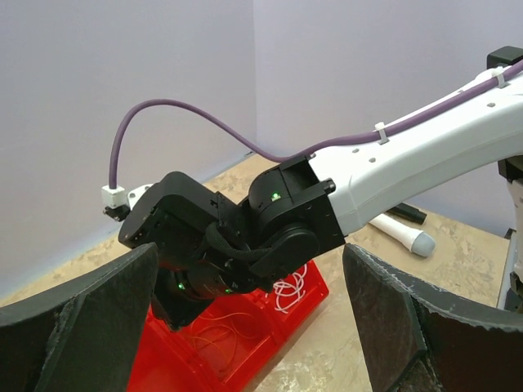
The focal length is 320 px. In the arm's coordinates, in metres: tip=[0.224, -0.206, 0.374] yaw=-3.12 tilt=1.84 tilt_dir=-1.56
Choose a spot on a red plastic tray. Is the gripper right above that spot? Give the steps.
Red plastic tray: at (216, 354)
Spot straight below the gripper: below the image
Gap right in the image ≈ -0.068 m
Gap up in the image ≈ 0.164 m
Image right, in the arm's axes = (cos(yaw), sin(yaw)) = (cos(-3.12), sin(-3.12)) = (-1.000, -0.022)
Image up, in the arm's axes = (-sin(yaw), cos(yaw)) = (0.022, -1.000)
Move = gap right · image right + gap up · image up = -0.068 · (-1.000, -0.022) + 0.164 · (0.022, -1.000) = (0.072, -0.163) m
Target = tip + move = (0.224, -0.206) + (0.072, -0.163) = (0.296, -0.369) m
Distance to move = √(0.072² + (-0.163)²) = 0.178 m
Lined up (within 0.02 m)? 0.178 ≥ 0.02, so no
